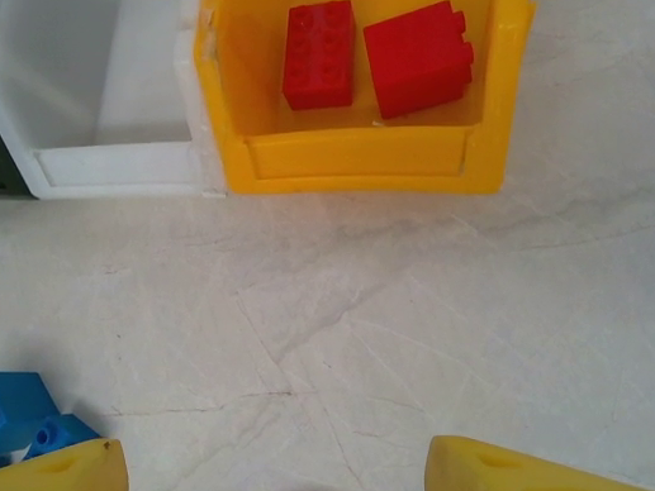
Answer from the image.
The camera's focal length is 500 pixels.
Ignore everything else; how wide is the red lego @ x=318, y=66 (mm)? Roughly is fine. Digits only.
33
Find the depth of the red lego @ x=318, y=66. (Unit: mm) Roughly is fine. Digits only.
243
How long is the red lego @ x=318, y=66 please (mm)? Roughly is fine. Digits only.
50
